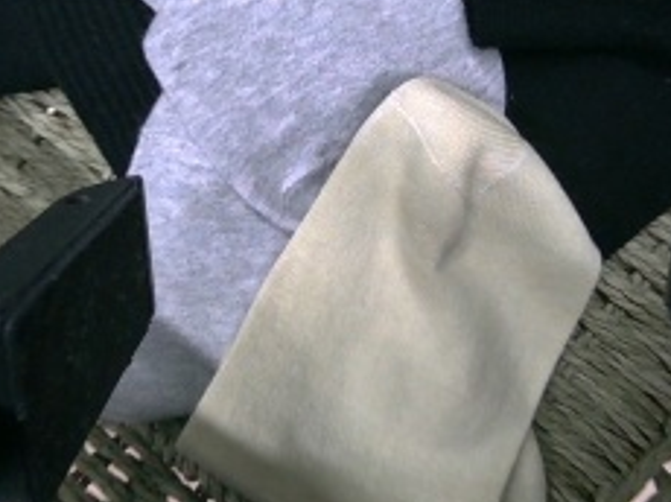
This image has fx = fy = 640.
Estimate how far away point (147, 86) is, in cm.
16.2
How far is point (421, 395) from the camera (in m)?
0.150
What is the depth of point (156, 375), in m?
0.157
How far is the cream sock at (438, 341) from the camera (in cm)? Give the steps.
Physical size ≈ 7.2 cm
Edges: (281, 256), (537, 396)
Size in the image = √((537 - 281)² + (396 - 256)²) = 292 px
Distance from the camera = focal length × physical size / size in the image = 640 × 7.2 / 292 = 15.8 cm
